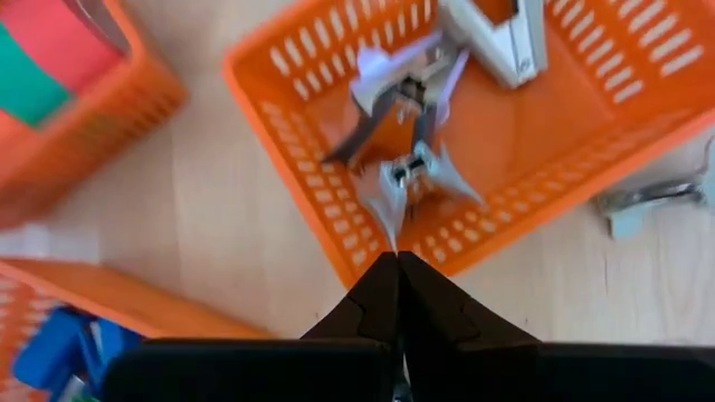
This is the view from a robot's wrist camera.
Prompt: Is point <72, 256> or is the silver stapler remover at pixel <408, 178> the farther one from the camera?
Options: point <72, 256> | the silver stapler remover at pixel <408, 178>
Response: point <72, 256>

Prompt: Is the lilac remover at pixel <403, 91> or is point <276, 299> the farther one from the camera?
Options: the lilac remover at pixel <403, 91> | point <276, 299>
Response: point <276, 299>

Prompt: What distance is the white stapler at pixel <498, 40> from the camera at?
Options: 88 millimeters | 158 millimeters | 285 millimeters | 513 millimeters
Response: 158 millimeters

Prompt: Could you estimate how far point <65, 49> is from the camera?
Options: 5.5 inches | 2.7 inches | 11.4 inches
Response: 5.5 inches

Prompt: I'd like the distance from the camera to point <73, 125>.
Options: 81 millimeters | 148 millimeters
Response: 148 millimeters

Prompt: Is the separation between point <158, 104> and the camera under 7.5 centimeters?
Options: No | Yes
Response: No

